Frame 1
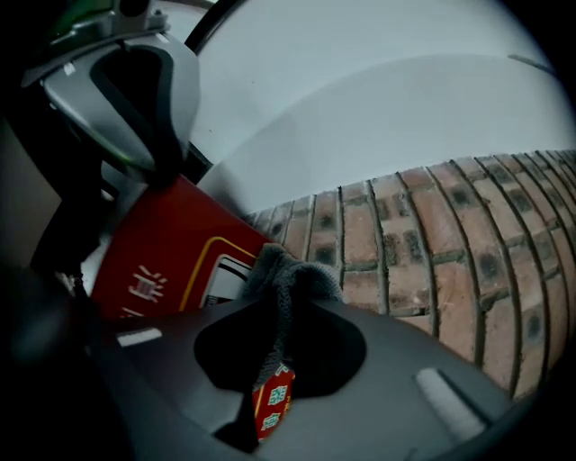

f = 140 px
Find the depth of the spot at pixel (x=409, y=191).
0.179m
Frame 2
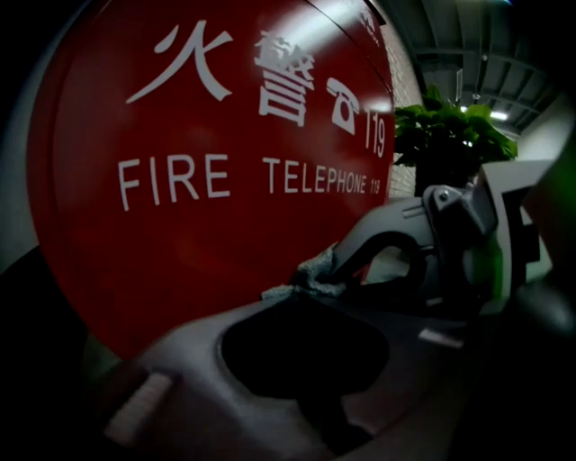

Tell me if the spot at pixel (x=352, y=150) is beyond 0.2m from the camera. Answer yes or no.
No
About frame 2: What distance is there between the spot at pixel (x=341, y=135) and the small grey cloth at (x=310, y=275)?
0.110m
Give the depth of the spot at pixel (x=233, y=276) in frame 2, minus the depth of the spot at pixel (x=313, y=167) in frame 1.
-0.202m
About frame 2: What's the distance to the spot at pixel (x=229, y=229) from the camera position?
0.060m
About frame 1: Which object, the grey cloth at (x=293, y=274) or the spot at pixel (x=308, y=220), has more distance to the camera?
The spot at pixel (x=308, y=220)
